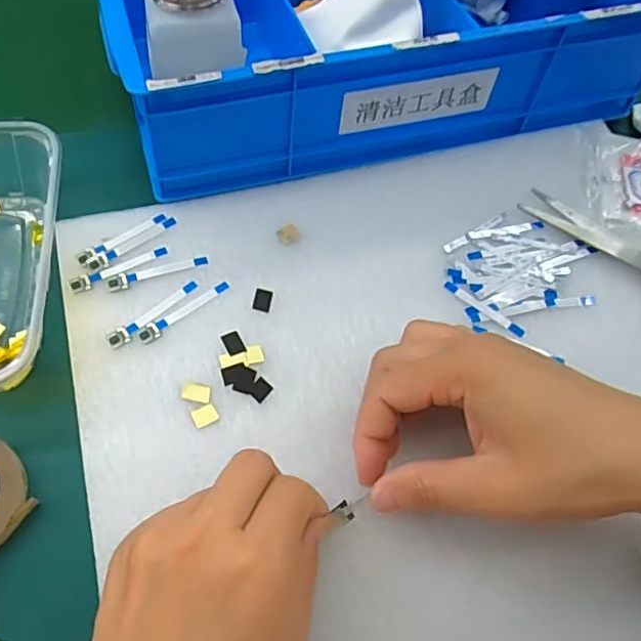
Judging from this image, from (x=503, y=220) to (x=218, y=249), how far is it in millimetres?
179

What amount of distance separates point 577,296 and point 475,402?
13.7cm

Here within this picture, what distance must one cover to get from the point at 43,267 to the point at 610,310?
0.331 m

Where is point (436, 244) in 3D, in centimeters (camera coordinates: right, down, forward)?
(6.9, -4.6, 37.4)

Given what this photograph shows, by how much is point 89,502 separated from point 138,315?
104mm

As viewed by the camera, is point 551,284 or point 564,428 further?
point 551,284

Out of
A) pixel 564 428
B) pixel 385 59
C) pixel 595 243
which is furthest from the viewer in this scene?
pixel 595 243

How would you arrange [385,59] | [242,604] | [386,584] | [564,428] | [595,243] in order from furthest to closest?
[595,243] → [385,59] → [386,584] → [564,428] → [242,604]

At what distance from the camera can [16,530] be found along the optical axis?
0.905 ft

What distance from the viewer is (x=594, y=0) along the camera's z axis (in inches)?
18.13

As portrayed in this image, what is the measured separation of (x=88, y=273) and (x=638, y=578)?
31.5 cm

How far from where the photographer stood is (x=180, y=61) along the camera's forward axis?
30.8 centimetres

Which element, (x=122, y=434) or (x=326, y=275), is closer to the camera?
(x=122, y=434)

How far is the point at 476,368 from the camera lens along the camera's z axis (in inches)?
10.35

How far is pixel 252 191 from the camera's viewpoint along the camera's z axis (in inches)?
15.15

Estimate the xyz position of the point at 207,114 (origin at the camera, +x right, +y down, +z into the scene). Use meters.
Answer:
(-0.065, -0.118, 0.334)

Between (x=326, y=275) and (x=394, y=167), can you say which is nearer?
(x=326, y=275)

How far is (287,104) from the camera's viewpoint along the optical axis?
0.346 m

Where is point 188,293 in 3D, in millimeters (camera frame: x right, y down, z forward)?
(-77, -16, 341)

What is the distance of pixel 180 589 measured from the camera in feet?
0.672

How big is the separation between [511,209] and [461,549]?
21.3cm

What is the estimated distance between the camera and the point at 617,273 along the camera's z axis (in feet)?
1.234

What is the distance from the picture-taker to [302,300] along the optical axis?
0.345 m
